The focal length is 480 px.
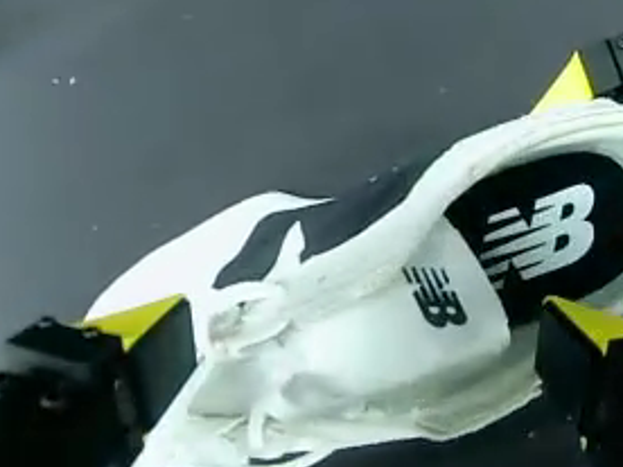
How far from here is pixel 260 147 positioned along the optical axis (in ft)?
0.762

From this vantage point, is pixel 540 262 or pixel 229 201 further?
pixel 229 201

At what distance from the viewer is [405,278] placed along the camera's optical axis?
143mm

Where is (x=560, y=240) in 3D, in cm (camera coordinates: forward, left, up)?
(16.5, -9.4, -0.6)

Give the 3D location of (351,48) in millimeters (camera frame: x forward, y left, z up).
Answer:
(223, -19, 92)

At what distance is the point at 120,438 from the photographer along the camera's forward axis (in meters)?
0.076

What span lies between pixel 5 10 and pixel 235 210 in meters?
0.250

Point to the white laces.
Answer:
(253, 323)

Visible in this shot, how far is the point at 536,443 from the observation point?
20.8 cm

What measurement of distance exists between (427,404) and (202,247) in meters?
0.109

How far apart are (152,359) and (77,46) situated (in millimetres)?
245

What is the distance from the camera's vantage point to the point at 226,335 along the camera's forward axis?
5.71 inches

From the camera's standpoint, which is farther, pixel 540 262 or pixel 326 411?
pixel 540 262

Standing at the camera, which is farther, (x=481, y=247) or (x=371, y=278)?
(x=481, y=247)

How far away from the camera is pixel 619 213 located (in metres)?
0.158

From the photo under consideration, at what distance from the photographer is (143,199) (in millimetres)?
245

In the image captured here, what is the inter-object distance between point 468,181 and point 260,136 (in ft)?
0.418

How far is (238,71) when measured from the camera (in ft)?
0.770
